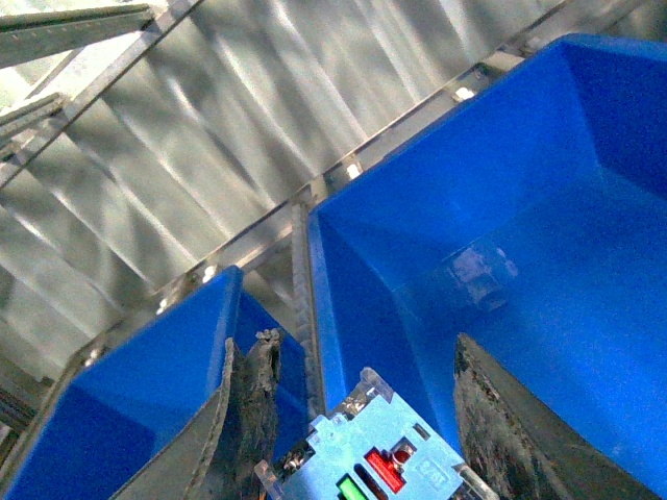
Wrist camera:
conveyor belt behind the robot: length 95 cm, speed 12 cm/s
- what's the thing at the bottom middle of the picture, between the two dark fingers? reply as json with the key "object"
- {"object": "pale blue block with red and green parts in a dark slot"}
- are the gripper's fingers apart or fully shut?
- apart, not fully shut
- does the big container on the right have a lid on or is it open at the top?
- open at the top
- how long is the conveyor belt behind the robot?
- 95 cm
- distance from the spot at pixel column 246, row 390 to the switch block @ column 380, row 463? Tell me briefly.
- Looks like 1.2 inches.
